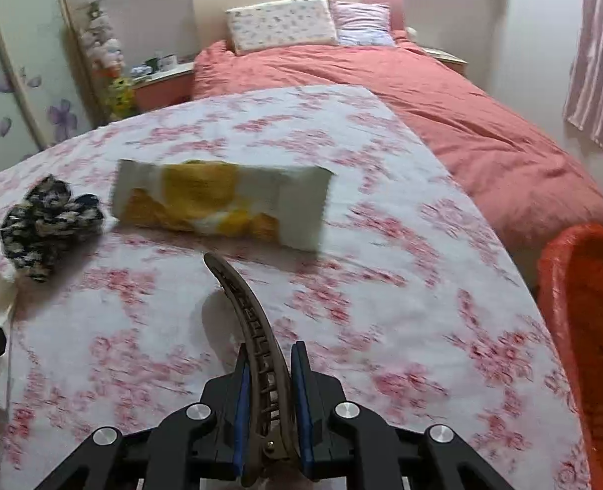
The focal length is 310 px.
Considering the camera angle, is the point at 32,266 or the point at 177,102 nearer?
the point at 32,266

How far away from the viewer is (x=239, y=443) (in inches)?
2.50

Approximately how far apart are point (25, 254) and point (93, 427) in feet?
0.395

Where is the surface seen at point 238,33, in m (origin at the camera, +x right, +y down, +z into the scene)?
(-0.342, -1.294, 1.517)

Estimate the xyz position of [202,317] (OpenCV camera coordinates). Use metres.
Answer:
(-0.047, 0.034, 0.138)

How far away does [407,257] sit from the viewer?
16.1 cm

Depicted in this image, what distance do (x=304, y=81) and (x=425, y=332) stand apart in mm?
1228

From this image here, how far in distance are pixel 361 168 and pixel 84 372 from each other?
0.717 feet

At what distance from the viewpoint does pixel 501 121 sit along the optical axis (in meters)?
0.952

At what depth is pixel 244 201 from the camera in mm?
162

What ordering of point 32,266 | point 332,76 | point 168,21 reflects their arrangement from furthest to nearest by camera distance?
point 168,21, point 332,76, point 32,266

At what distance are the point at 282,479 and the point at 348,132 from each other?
25.9 cm

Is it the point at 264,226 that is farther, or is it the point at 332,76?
the point at 332,76

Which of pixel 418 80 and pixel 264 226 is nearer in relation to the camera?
pixel 264 226

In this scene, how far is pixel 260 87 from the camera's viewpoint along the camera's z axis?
1.092 m

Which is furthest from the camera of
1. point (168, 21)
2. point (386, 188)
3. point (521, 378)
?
point (168, 21)

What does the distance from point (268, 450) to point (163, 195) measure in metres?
0.153

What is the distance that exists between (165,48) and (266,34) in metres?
0.723

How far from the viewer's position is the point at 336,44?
1658 millimetres

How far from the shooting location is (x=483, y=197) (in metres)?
0.592

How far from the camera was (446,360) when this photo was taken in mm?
120

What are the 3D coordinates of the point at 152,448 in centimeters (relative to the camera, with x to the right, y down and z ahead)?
(-3.4, 4.6, 5.3)

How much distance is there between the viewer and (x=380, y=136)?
0.846 ft
